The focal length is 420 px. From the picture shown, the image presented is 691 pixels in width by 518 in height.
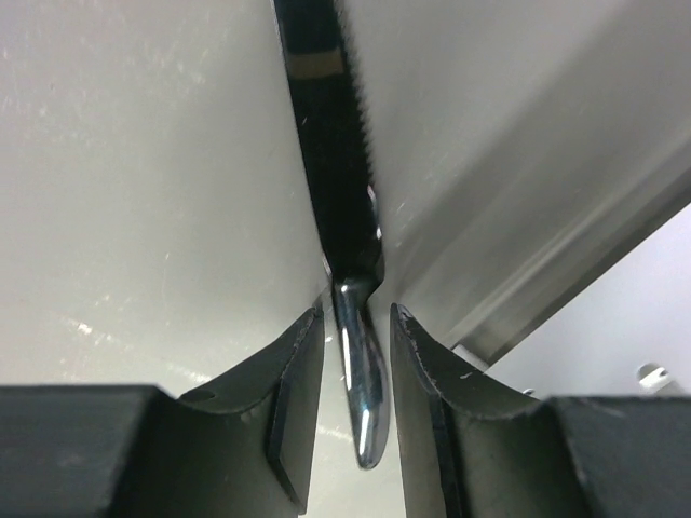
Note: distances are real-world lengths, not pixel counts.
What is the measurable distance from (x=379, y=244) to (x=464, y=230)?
2.9cm

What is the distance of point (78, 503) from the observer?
29 millimetres

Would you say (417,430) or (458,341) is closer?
(417,430)

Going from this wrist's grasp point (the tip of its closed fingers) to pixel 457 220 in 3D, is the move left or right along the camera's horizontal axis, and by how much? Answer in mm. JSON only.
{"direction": "right", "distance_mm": 33}

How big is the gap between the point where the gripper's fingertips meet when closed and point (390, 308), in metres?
0.01

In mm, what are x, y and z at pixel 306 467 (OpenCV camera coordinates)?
(-11, 51, 103)

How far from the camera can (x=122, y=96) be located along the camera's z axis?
0.349 feet

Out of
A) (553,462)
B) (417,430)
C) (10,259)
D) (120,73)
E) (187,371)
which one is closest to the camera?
(553,462)

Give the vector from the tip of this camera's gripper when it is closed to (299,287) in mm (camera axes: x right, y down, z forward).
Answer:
(-18, -10, -7)

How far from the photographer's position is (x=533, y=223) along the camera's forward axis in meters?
0.14

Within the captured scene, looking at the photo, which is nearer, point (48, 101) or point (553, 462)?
point (553, 462)

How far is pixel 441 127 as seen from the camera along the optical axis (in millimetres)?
120

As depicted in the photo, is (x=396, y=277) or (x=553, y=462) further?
(x=396, y=277)

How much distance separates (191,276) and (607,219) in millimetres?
140

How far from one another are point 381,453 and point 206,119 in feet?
0.50

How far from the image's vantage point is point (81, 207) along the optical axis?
0.12 metres

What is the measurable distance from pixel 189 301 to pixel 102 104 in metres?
0.06

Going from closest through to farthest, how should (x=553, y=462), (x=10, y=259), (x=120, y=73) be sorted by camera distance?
(x=553, y=462) < (x=120, y=73) < (x=10, y=259)

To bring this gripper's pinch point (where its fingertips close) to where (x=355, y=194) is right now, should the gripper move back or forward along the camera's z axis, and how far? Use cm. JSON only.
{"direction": "back", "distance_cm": 2.3}

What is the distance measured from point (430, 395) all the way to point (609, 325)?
3.20 inches

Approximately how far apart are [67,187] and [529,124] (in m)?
0.13

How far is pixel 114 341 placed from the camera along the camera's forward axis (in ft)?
0.48

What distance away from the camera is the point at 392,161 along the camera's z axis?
12.4cm

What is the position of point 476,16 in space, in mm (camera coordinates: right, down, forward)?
(32, -62, 106)

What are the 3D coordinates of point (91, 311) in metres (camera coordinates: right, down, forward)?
(-0.086, 0.017, 0.138)

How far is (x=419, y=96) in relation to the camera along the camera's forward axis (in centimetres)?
11.5

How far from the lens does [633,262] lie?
0.13 metres
